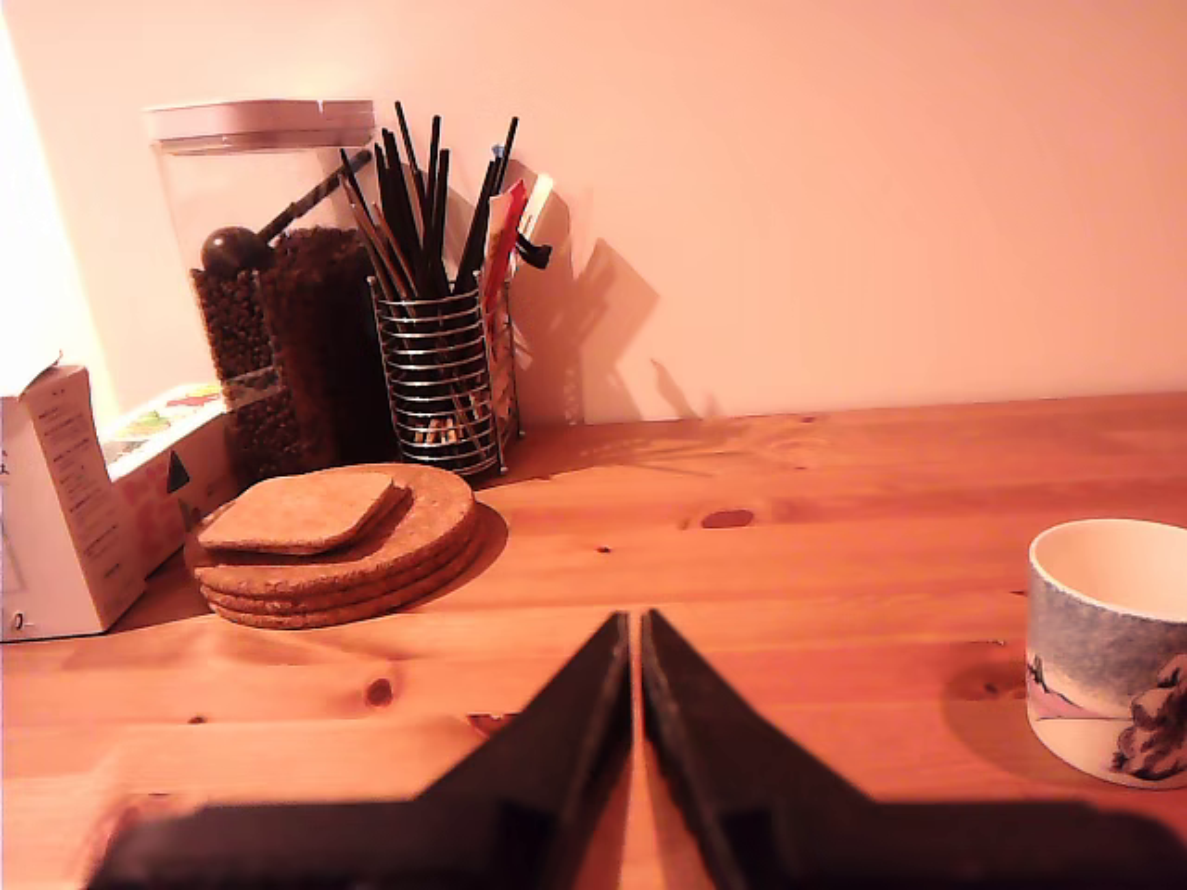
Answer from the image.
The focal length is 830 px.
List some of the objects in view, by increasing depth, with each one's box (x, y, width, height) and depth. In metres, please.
- ceramic mug: [1027, 519, 160, 269], 0.306 m
- round cork trivet: [198, 523, 279, 93], 0.479 m
- white cardboard box: [0, 365, 145, 277], 0.479 m
- round cork trivet: [208, 534, 274, 96], 0.487 m
- round cork trivet: [185, 464, 290, 133], 0.540 m
- white cardboard box: [100, 384, 137, 191], 0.565 m
- coffee bean container: [147, 100, 252, 384], 0.567 m
- red packet: [482, 180, 45, 132], 0.588 m
- black chopstick: [453, 159, 46, 136], 0.600 m
- black chopstick: [430, 148, 21, 151], 0.602 m
- metal wire utensil holder: [369, 278, 150, 199], 0.605 m

